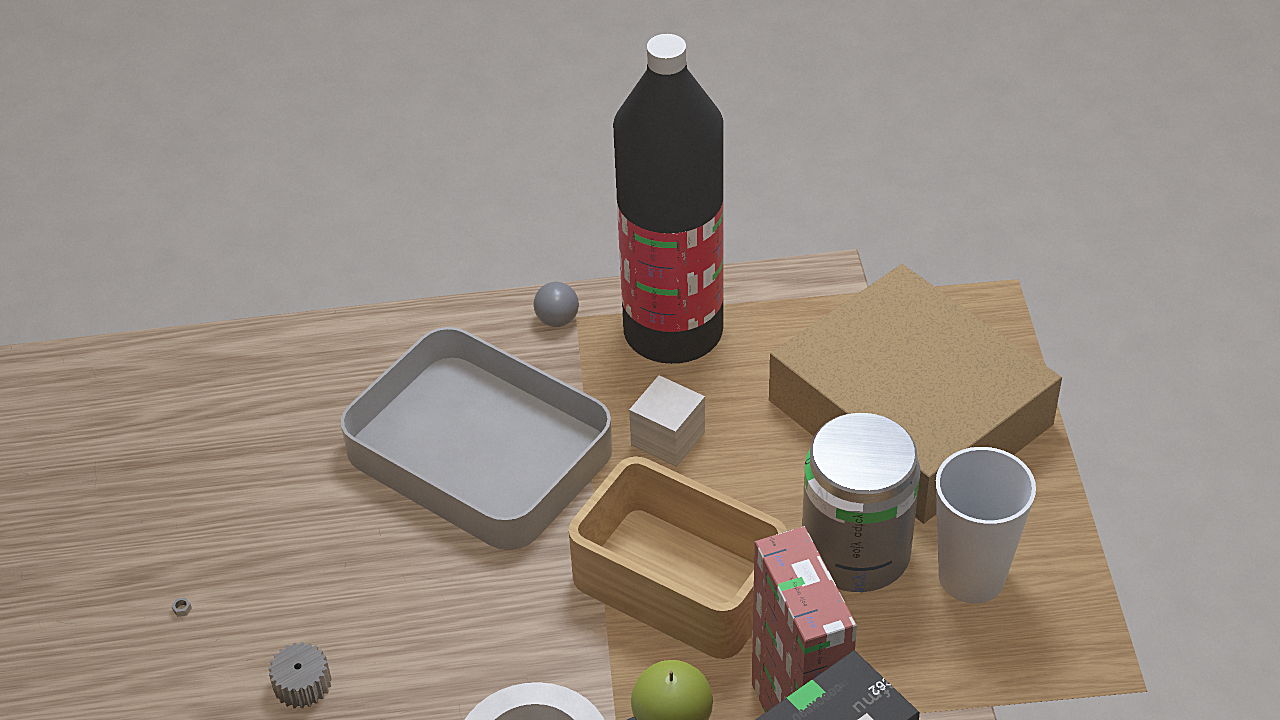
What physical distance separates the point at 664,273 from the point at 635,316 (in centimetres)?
7.0

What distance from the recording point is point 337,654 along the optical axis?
1.55 m

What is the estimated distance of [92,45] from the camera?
3.23m

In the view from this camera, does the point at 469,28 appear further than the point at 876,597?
Yes

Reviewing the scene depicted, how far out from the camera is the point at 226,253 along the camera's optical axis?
9.504 ft

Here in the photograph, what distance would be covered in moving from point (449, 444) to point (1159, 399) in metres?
1.28

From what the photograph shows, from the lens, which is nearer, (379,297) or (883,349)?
(883,349)

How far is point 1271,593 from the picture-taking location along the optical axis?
8.005 ft

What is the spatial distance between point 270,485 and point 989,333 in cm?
60.8

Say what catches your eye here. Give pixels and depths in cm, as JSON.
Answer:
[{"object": "cup", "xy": [977, 542], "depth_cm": 149.7}, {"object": "nut", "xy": [179, 603], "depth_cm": 158.3}]

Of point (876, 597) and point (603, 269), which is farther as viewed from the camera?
point (603, 269)

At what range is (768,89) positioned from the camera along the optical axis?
311.1 centimetres

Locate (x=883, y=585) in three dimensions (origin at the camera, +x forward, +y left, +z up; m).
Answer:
(1.569, -0.189, -0.175)

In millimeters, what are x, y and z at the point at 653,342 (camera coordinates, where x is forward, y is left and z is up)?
(1732, -12, 15)

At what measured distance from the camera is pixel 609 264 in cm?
285.9

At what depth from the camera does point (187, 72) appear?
318.0cm

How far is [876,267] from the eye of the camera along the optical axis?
2839 mm

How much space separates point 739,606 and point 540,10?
193.1cm
